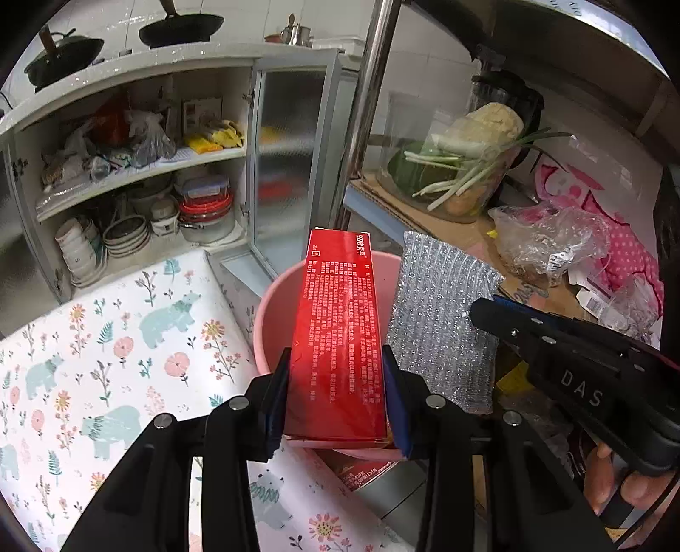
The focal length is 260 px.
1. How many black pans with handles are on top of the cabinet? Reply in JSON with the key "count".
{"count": 2}
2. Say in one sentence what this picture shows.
A black gripper holds a red box over a pink bucket in a cluttered kitchen.
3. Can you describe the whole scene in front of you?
You are in a kitchen, with your gripper holding a red box printed with white text above a pink bucket. On the left are a table covered with a bear-and-flower patterned cloth and an open cabinet filled with bowls, containers and plastic bags. On the right, a shelf holds vegetables in a clear container, along with plastic bags and a pink polka-dot item.
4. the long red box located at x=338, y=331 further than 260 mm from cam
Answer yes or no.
No.
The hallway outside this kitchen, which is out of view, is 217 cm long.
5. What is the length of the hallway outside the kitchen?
The hallway outside the kitchen is 217 cm long.
